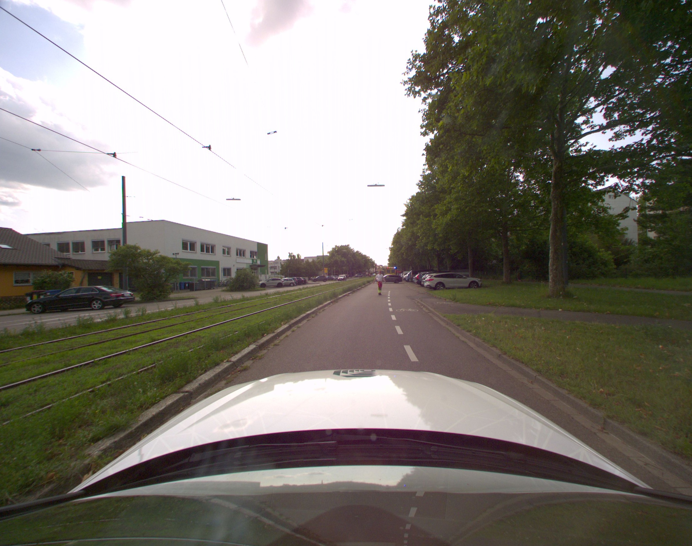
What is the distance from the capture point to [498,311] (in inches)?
359

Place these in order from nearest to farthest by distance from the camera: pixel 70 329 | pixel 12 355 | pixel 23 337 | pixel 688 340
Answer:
pixel 688 340
pixel 12 355
pixel 23 337
pixel 70 329

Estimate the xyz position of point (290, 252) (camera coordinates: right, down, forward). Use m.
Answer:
(-16.78, -5.07, 71.59)

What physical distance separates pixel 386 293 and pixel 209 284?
27.7m

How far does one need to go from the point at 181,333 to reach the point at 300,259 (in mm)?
64117

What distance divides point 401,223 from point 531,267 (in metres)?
20.7

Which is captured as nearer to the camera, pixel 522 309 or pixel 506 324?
pixel 506 324

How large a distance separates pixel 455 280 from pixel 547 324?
50.4 ft

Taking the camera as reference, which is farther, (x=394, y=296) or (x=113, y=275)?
(x=113, y=275)

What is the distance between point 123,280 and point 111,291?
10.3 metres

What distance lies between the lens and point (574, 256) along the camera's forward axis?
23.5 meters

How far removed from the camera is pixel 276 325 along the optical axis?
695 centimetres

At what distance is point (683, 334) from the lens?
16.0 ft

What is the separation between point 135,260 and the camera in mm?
20830

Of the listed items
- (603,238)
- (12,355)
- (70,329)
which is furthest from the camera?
(603,238)

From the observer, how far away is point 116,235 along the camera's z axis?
34747 millimetres

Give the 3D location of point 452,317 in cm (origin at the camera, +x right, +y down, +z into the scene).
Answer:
(297, 132, 759)

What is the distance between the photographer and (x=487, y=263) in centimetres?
4654

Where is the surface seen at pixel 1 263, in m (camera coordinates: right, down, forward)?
(-28.18, -0.63, 20.88)

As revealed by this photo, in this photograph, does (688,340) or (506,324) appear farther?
(506,324)

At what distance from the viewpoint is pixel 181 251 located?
36.6 metres

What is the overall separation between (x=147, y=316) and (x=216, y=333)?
5390mm

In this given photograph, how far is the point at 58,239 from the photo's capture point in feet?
119
